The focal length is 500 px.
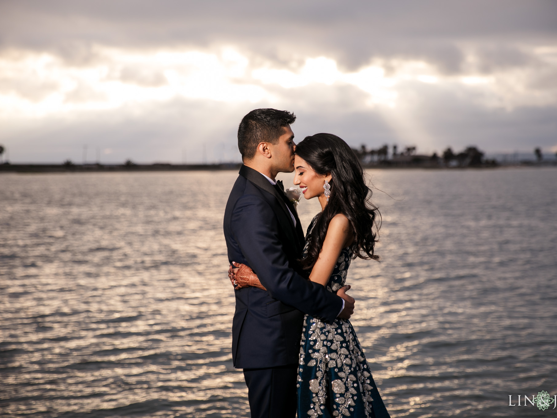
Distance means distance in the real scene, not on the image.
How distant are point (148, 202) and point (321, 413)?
2071 inches

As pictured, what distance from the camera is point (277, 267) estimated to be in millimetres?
2989

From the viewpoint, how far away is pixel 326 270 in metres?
3.30

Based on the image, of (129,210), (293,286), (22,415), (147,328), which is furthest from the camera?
(129,210)

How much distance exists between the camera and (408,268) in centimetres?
1676

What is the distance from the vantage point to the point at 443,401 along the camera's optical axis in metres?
6.65

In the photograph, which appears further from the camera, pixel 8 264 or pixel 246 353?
pixel 8 264

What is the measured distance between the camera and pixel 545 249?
21308mm

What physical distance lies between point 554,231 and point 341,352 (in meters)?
28.6

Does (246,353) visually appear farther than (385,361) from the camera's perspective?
No

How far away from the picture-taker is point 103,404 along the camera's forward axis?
21.5 ft

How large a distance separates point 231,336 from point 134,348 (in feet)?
6.11

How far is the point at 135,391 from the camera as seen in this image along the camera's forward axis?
700cm

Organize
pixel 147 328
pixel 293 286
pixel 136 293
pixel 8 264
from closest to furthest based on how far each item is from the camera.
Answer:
pixel 293 286
pixel 147 328
pixel 136 293
pixel 8 264

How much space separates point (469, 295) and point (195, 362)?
26.0 ft

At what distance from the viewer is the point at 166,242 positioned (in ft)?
77.6

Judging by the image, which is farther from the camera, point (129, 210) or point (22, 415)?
point (129, 210)

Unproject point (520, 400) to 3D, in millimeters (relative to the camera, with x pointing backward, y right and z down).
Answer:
(-6701, 3309, 2617)

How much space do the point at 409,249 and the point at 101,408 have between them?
17.0m

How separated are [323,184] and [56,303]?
10381mm

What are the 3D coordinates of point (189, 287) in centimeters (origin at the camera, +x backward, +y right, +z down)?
(-1370, -244, 216)

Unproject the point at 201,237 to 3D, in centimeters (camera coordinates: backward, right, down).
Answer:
(-2549, -395, 146)

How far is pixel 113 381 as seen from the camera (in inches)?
288
